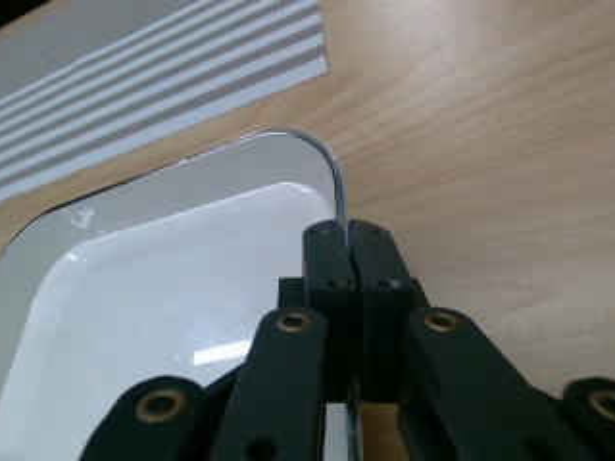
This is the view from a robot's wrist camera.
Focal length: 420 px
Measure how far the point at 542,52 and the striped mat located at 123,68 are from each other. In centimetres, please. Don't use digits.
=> Twenty-nine centimetres.
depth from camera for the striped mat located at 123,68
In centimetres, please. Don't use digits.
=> Thirty-two centimetres.
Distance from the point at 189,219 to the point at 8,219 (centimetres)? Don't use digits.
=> Seventeen centimetres.
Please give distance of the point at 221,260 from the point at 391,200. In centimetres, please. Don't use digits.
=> Seven centimetres.
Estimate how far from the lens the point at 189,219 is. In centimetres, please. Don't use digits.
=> Nineteen centimetres.
